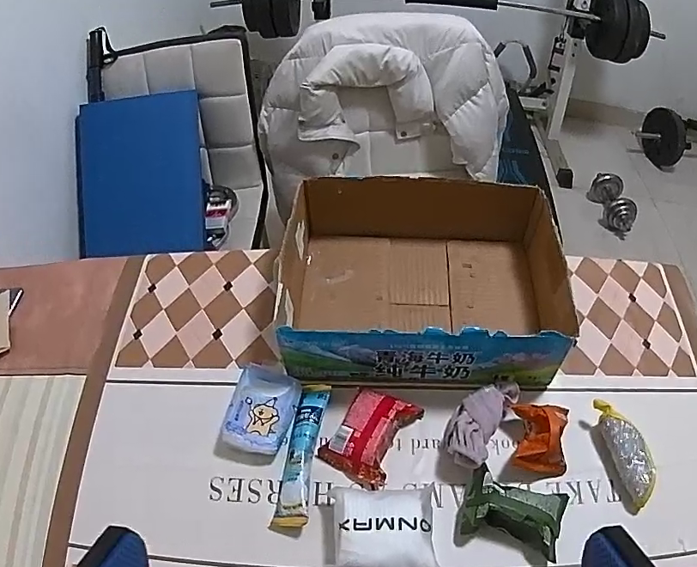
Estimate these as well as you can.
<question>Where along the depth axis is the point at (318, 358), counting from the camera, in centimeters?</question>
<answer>Close to 57.6 cm.</answer>
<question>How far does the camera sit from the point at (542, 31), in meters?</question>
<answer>2.010 m.</answer>
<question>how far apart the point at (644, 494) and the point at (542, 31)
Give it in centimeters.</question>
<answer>Roughly 209.8 cm in a straight line.</answer>
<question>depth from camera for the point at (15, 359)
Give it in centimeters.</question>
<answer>Maybe 65.8 cm.</answer>
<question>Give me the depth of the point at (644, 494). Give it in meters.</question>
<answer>0.485 m or so.</answer>
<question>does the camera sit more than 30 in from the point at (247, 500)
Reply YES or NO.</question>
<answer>NO</answer>
